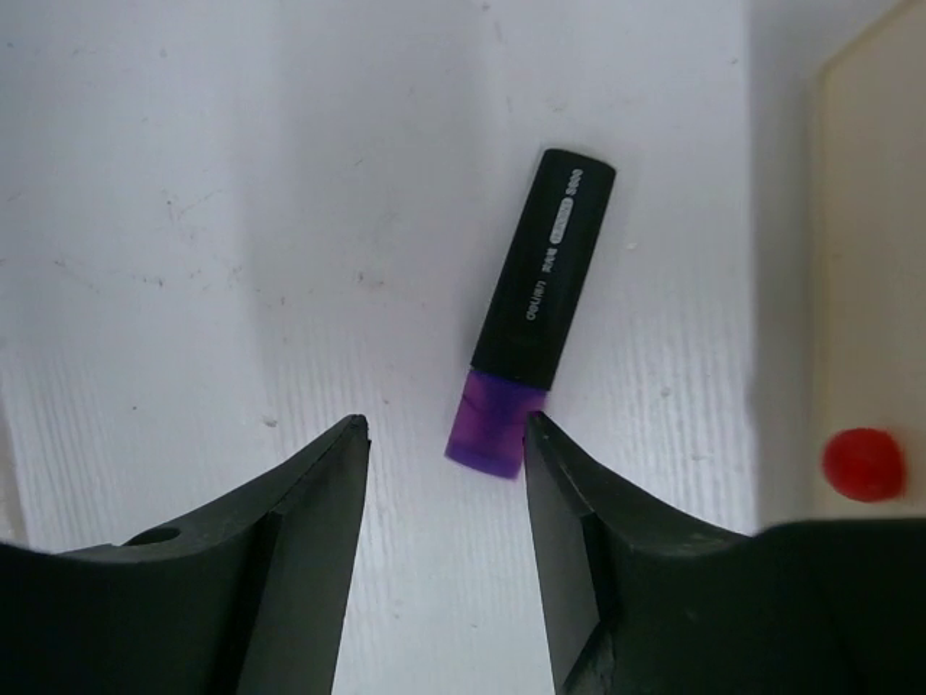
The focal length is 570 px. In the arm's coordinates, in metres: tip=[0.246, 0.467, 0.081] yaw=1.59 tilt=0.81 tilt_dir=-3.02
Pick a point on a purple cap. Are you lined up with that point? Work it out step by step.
Purple cap: at (486, 435)
Going straight down, the gripper lands at: (462, 403)
Error right in the image: about 0.008 m
Error up in the image: about -0.009 m
Image right, in the arm's axes = (cos(yaw), sin(yaw)) = (cos(1.59), sin(1.59)) = (-0.019, 1.000)
Image up, in the arm's axes = (-sin(yaw), cos(yaw)) = (-1.000, -0.019)
Move = error right * image right + error up * image up = 0.008 * (-0.019, 1.000) + (-0.009) * (-1.000, -0.019) = (0.009, 0.008) m
New position = tip + move = (0.246, 0.467) + (0.009, 0.008) = (0.255, 0.475) m
Length of the move = sqrt(0.009^2 + 0.008^2) = 0.012 m
Lined up (within 0.02 m)? 0.012 < 0.02, so yes
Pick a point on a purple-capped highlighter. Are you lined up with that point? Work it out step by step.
Purple-capped highlighter: at (531, 310)
Going straight down, the gripper lands at: (462, 403)
Error right in the image: about 0.023 m
Error up in the image: about 0.031 m
Image right, in the arm's axes = (cos(yaw), sin(yaw)) = (cos(1.59), sin(1.59)) = (-0.019, 1.000)
Image up, in the arm's axes = (-sin(yaw), cos(yaw)) = (-1.000, -0.019)
Move = error right * image right + error up * image up = 0.023 * (-0.019, 1.000) + 0.031 * (-1.000, -0.019) = (-0.031, 0.022) m
New position = tip + move = (0.246, 0.467) + (-0.031, 0.022) = (0.215, 0.489) m
Length of the move = sqrt((-0.031)^2 + 0.022^2) = 0.038 m
Lined up (within 0.02 m)? 0.038 >= 0.02, so no
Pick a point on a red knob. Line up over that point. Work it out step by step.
Red knob: at (863, 459)
Going straight down, the gripper lands at: (462, 403)
Error right in the image: about 0.105 m
Error up in the image: about -0.008 m
Image right, in the arm's axes = (cos(yaw), sin(yaw)) = (cos(1.59), sin(1.59)) = (-0.019, 1.000)
Image up, in the arm's axes = (-sin(yaw), cos(yaw)) = (-1.000, -0.019)
Move = error right * image right + error up * image up = 0.105 * (-0.019, 1.000) + (-0.008) * (-1.000, -0.019) = (0.006, 0.105) m
New position = tip + move = (0.246, 0.467) + (0.006, 0.105) = (0.252, 0.572) m
Length of the move = sqrt(0.006^2 + 0.105^2) = 0.105 m
Lined up to begin with (within 0.02 m)? 0.105 >= 0.02, so no
